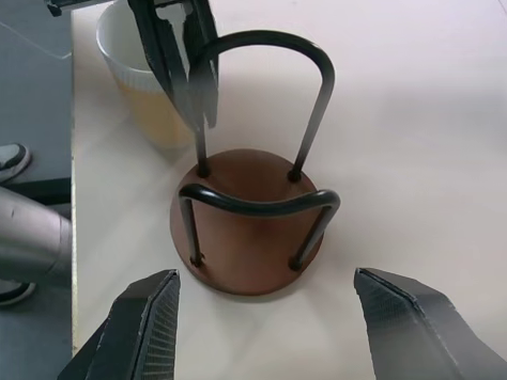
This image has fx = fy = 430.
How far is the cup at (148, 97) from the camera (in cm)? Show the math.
Real size ≈ 9.9 cm
Endpoints: (106, 10), (173, 148)
Size in pixels = √((173 - 106)² + (148 - 10)²) = 153 px
Distance = focal length × real size / size in pixels = 430 × 9.9 / 153 = 27.8 cm
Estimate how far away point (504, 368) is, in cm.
6.4
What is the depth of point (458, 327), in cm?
7.0
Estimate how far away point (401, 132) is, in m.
0.321
